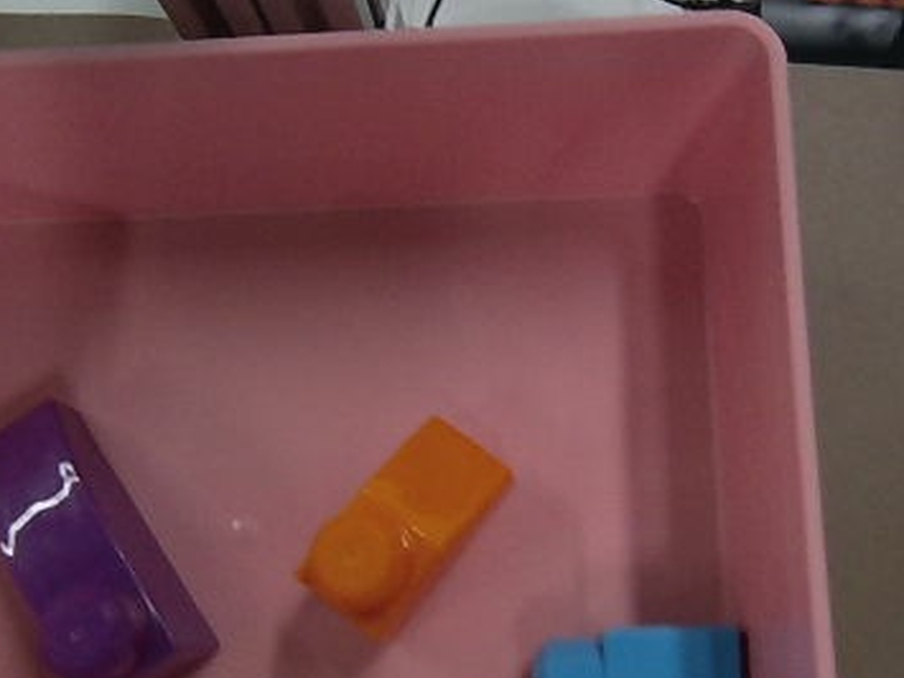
Query: If the pink box at 266,256 were pushed to the left in the image, would it end up nearer the photo's centre? Format: JSON
Result: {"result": "no"}
Query: Is the right half of the image free of the part of the pink box at 266,256? Format: JSON
Result: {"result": "yes"}
